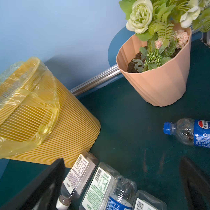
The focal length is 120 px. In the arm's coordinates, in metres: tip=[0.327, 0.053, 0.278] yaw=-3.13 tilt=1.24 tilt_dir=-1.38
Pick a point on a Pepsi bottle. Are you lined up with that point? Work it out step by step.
Pepsi bottle: pixel (207, 135)
Going straight down, the gripper lands at: (171, 191)
Offset right in the image ~ 0.106 m
Offset up in the image ~ 0.081 m
Image right, in the arm's axes = (cos(yaw), sin(yaw)) = (cos(-3.13), sin(-3.13)) = (-1.000, -0.012)
Image up, in the arm's axes = (-sin(yaw), cos(yaw)) = (0.012, -1.000)
Move = offset right * image right + offset up * image up = 0.106 * (-1.000, -0.012) + 0.081 * (0.012, -1.000) = (-0.105, -0.082) m
Target = tip + move = (0.327, 0.053) + (-0.105, -0.082) = (0.222, -0.029) m
Length of the move = sqrt((-0.105)**2 + (-0.082)**2) = 0.133 m
Lined up (within 0.02 m)? 0.133 >= 0.02, so no
